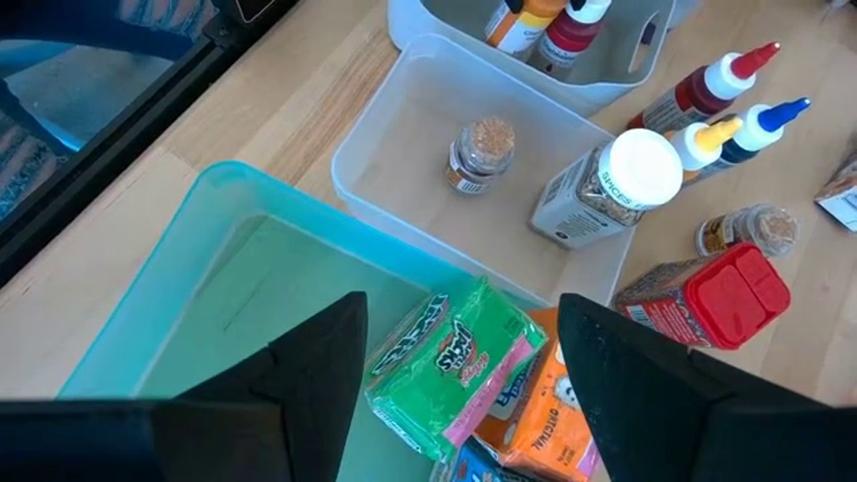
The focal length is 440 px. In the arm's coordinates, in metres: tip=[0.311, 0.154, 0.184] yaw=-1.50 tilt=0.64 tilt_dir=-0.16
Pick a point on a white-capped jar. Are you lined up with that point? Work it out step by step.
White-capped jar: pixel (620, 181)
Spot straight below the gripper: (411, 333)
Error right in the image ~ 0.111 m
Error up in the image ~ 0.080 m
Image right, in the arm's axes = (cos(yaw), sin(yaw)) = (cos(-1.50), sin(-1.50)) = (0.071, -0.997)
Image up, in the arm's axes = (-sin(yaw), cos(yaw)) = (0.997, 0.071)
Move = error right * image right + error up * image up = 0.111 * (0.071, -0.997) + 0.080 * (0.997, 0.071) = (0.088, -0.105) m
Target = tip + move = (0.311, 0.154) + (0.088, -0.105) = (0.399, 0.049) m
Length of the move = sqrt(0.088**2 + (-0.105)**2) = 0.137 m
Lined up (within 0.02 m)? 0.137 >= 0.02, so no
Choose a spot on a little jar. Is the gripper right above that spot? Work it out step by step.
Little jar: pixel (484, 145)
Spot straight below the gripper: (411, 333)
Error right in the image ~ 0.050 m
Error up in the image ~ 0.119 m
Image right, in the arm's axes = (cos(yaw), sin(yaw)) = (cos(-1.50), sin(-1.50)) = (0.071, -0.997)
Image up, in the arm's axes = (-sin(yaw), cos(yaw)) = (0.997, 0.071)
Move = error right * image right + error up * image up = 0.050 * (0.071, -0.997) + 0.119 * (0.997, 0.071) = (0.122, -0.041) m
Target = tip + move = (0.311, 0.154) + (0.122, -0.041) = (0.433, 0.113) m
Length of the move = sqrt(0.122**2 + (-0.041)**2) = 0.129 m
Lined up (within 0.02 m)? 0.129 >= 0.02, so no
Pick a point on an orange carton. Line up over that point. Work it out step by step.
Orange carton: pixel (533, 434)
Spot straight below the gripper: (411, 333)
Error right in the image ~ 0.047 m
Error up in the image ~ -0.041 m
Image right, in the arm's axes = (cos(yaw), sin(yaw)) = (cos(-1.50), sin(-1.50)) = (0.071, -0.997)
Image up, in the arm's axes = (-sin(yaw), cos(yaw)) = (0.997, 0.071)
Move = error right * image right + error up * image up = 0.047 * (0.071, -0.997) + (-0.041) * (0.997, 0.071) = (-0.038, -0.050) m
Target = tip + move = (0.311, 0.154) + (-0.038, -0.050) = (0.273, 0.104) m
Length of the move = sqrt((-0.038)**2 + (-0.050)**2) = 0.063 m
Lined up already (within 0.02 m)? 0.063 >= 0.02, so no
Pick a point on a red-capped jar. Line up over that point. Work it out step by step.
Red-capped jar: pixel (706, 300)
Spot straight below the gripper: (411, 333)
Error right in the image ~ 0.179 m
Error up in the image ~ 0.021 m
Image right, in the arm's axes = (cos(yaw), sin(yaw)) = (cos(-1.50), sin(-1.50)) = (0.071, -0.997)
Image up, in the arm's axes = (-sin(yaw), cos(yaw)) = (0.997, 0.071)
Move = error right * image right + error up * image up = 0.179 * (0.071, -0.997) + 0.021 * (0.997, 0.071) = (0.034, -0.177) m
Target = tip + move = (0.311, 0.154) + (0.034, -0.177) = (0.345, -0.023) m
Length of the move = sqrt(0.034**2 + (-0.177)**2) = 0.180 m
Lined up already (within 0.02 m)? 0.180 >= 0.02, so no
